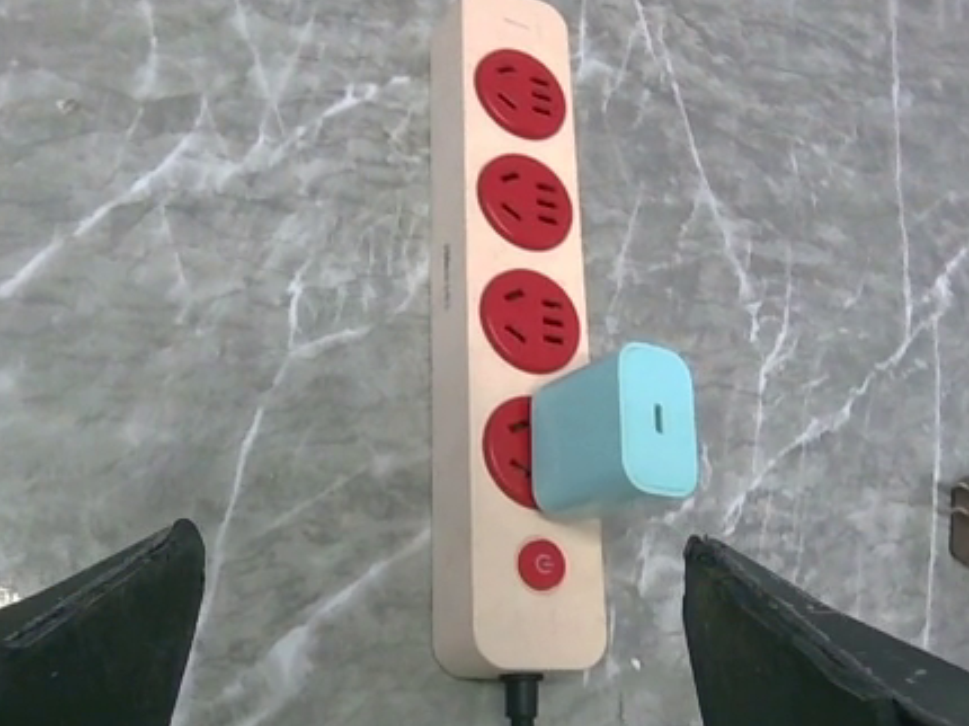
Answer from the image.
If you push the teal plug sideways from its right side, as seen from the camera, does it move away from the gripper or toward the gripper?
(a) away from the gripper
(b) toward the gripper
(b) toward the gripper

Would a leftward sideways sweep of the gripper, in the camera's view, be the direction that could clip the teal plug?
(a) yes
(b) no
(b) no

